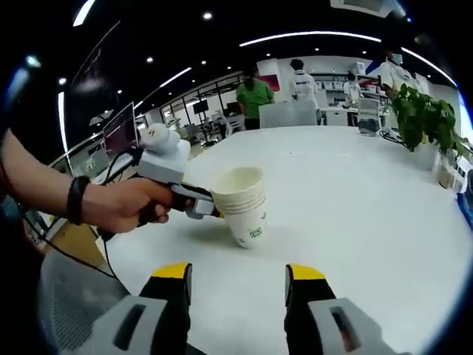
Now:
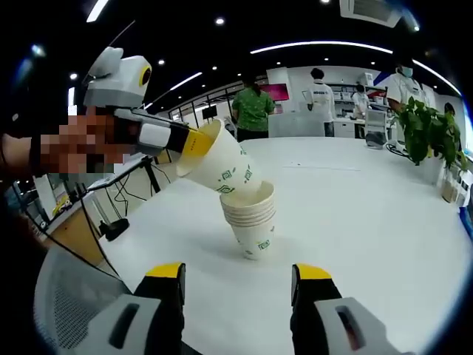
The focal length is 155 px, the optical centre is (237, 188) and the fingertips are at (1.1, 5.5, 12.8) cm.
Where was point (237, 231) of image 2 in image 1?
[228, 219]
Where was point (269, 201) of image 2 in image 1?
[258, 187]
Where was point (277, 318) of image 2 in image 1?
[272, 309]
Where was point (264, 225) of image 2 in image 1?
[255, 211]
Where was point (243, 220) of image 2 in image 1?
[233, 206]
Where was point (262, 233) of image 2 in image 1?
[253, 220]
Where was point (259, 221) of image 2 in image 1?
[250, 207]
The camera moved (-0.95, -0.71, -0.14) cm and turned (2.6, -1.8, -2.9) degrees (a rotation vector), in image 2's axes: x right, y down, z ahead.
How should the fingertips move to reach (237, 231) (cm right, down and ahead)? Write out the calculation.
Same point in image 1: (228, 219)
Lens distortion: small
Corrected for the turn = (228, 219) rotated by (-2.6, 1.8, 2.9) degrees = (231, 226)
Parallax in x = 231 − 237 = -6 px, too small to triangulate
Estimated depth ≈ 21.2 cm
Right of the camera ≈ 0.0 cm
Down from the camera ≈ 6.1 cm
From the fingertips = (right, down, depth) − fingertips = (0.0, 6.1, 21.2) − (1.1, 5.5, 12.8) = (-1.1, 0.6, 8.4) cm
Between the fingers? no
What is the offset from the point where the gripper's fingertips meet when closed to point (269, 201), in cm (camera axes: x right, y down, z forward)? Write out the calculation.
Same point in image 1: (258, 187)
Lens distortion: small
Corrected for the turn = (258, 187) rotated by (-2.6, 1.8, 2.9) degrees = (263, 195)
Parallax in x = 263 − 269 = -6 px, too small to triangulate
Estimated depth ≈ 18.7 cm
Right of the camera = (x − centre x) × depth / focal length = (269 − 237) × 18.7 / 155 = 3.9 cm
Down from the camera = (y − centre y) × depth / focal length = (201 − 188) × 18.7 / 155 = 1.6 cm
From the fingertips = (right, down, depth) − fingertips = (3.9, 1.6, 18.7) − (1.1, 5.5, 12.8) = (2.8, -3.9, 5.9) cm
Between the fingers? no
